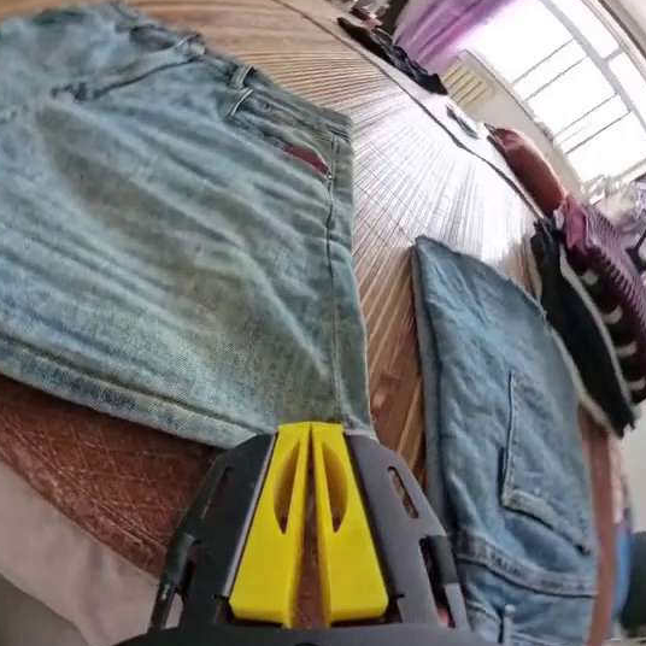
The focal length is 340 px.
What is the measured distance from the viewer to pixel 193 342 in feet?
1.02

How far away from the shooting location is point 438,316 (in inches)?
22.14

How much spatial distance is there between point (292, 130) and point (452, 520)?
0.68 metres

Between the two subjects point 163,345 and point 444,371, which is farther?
point 444,371

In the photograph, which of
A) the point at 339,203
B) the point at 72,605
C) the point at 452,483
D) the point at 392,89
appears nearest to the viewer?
the point at 72,605

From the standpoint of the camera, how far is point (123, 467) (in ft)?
0.75

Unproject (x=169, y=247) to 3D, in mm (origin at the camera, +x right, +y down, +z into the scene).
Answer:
(-160, -84, 338)

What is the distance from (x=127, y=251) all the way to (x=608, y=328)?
1341mm

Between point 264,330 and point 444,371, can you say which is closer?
point 264,330

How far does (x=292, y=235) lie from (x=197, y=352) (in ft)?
0.71

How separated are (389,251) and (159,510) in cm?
52.7

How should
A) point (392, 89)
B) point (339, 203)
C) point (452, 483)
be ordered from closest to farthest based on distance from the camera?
point (452, 483)
point (339, 203)
point (392, 89)

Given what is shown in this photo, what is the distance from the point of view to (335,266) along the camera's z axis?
45.7 cm

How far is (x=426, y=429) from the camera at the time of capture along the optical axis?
450mm

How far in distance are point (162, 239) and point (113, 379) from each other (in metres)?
0.16

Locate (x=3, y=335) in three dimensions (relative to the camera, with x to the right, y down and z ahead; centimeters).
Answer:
(-26.1, -0.3, 20.4)

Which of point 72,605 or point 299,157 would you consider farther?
point 299,157

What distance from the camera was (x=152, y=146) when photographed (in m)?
0.39

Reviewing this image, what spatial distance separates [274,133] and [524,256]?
42.50 inches

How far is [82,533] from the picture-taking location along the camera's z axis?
18.6cm

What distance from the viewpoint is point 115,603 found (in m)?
0.17

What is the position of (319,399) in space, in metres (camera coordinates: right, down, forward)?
(-0.003, 0.080, 0.351)

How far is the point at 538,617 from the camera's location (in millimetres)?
332
